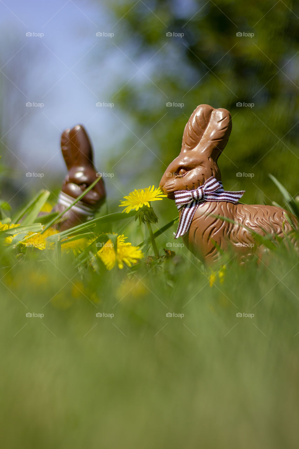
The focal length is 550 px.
Compute the real length of the striped bow tie. Give it in centimetres. Reply in plain English. -> The true length of the striped bow tie, not its pixel size, is 6.8cm.
Would you mind estimating how wide the green grass blade near x=94, y=223 is (centimetres)? Reply in plain English. -> A grasp on the green grass blade near x=94, y=223 requires a jaw opening of about 0.7cm.
